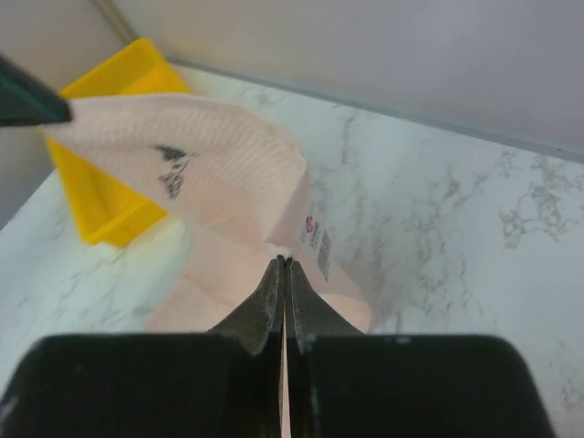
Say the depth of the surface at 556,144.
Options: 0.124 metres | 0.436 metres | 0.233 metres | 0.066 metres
0.436 metres
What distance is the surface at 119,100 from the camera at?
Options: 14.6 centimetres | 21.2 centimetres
21.2 centimetres
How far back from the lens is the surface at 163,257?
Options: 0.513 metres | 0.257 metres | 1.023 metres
0.513 metres
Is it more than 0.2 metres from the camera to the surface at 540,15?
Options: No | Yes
Yes
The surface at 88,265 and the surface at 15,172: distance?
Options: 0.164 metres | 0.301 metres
0.301 metres
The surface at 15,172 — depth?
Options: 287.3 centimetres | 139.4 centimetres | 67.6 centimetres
67.6 centimetres
